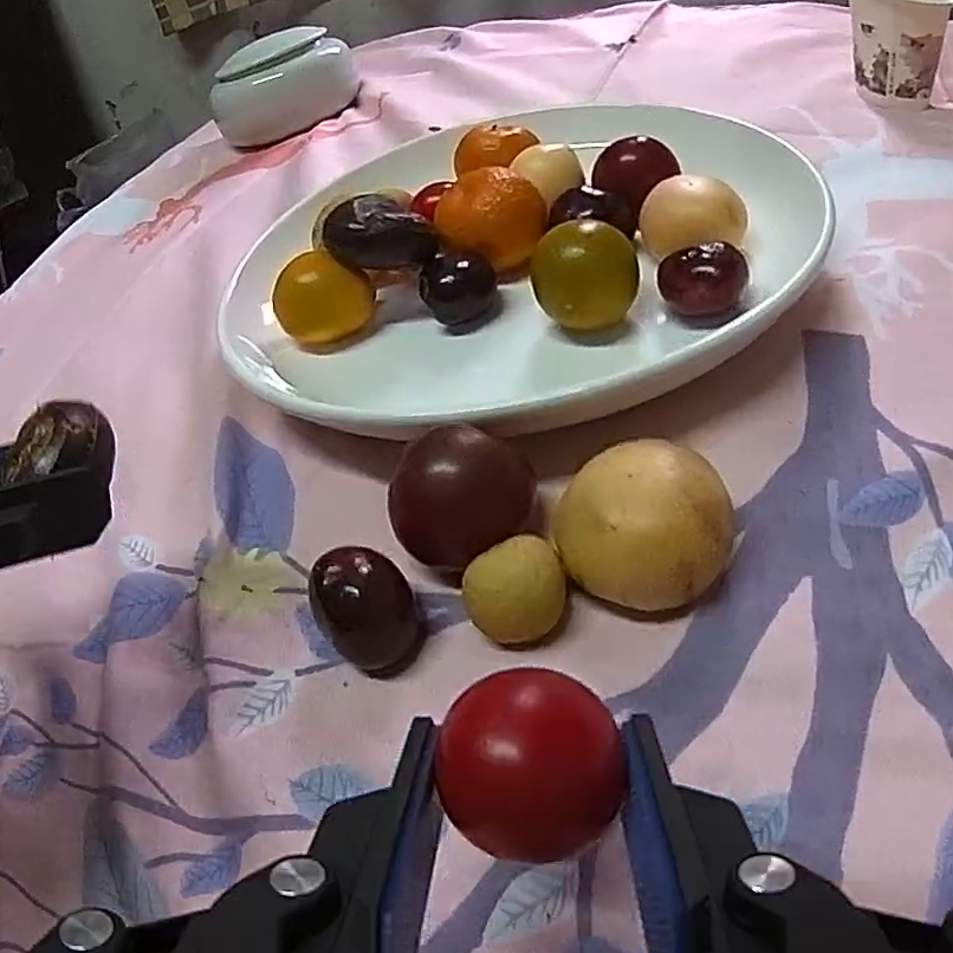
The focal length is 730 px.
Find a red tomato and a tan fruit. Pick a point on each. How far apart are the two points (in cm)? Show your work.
Red tomato: pixel (533, 772), depth ≈ 9.8 cm
Tan fruit: pixel (646, 522), depth ≈ 17.1 cm
Gap in the image plane ≈ 4.6 cm
Depth gap = 17.1 - 9.8 = 7.3 cm
Distance = √(gap in the image plane² + depth gap²) = √(4.6² + 7.3²) = 8.6 cm
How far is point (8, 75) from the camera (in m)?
1.035
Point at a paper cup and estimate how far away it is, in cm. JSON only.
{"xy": [901, 19], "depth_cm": 30.5}
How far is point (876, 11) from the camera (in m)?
0.311
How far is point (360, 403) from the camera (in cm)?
25.5
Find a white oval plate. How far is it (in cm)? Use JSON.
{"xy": [514, 371], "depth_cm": 24.8}
